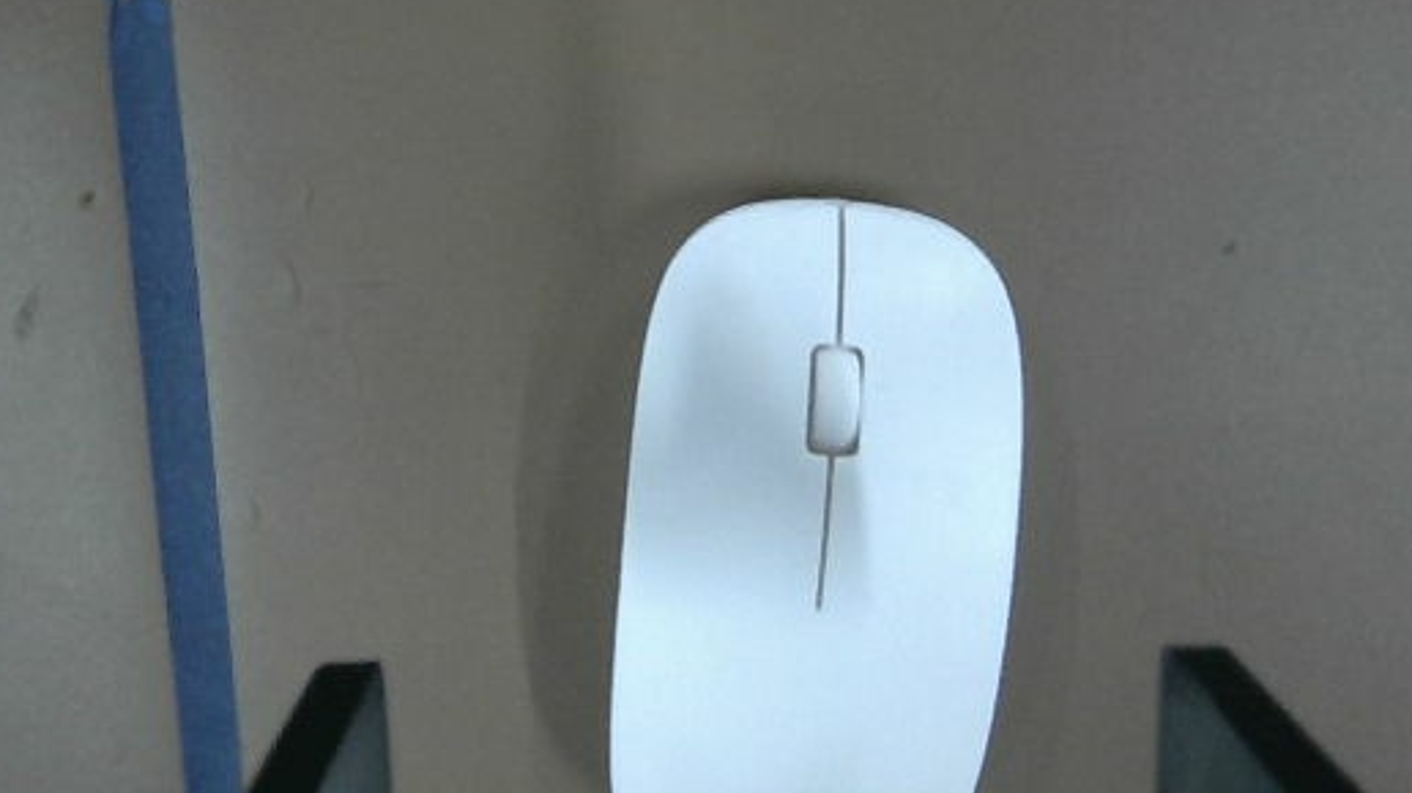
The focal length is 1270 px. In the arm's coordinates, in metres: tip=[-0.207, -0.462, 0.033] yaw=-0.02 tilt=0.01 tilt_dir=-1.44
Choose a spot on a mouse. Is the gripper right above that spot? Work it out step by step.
Mouse: at (825, 444)
Where the gripper would land: (750, 591)
Offset right in the image ≈ 0.012 m
Offset up in the image ≈ 0.022 m
Image right, in the arm's axes = (cos(yaw), sin(yaw)) = (cos(-0.02), sin(-0.02)) = (1.000, -0.020)
Image up, in the arm's axes = (-sin(yaw), cos(yaw)) = (0.020, 1.000)
Move = offset right · image right + offset up · image up = 0.012 · (1.000, -0.020) + 0.022 · (0.020, 1.000) = (0.012, 0.022) m
Goal = tip + move = (-0.207, -0.462) + (0.012, 0.022) = (-0.195, -0.440) m
Distance to move = √(0.012² + 0.022²) = 0.025 m
Lined up (within 0.02 m)? 0.025 ≥ 0.02, so no
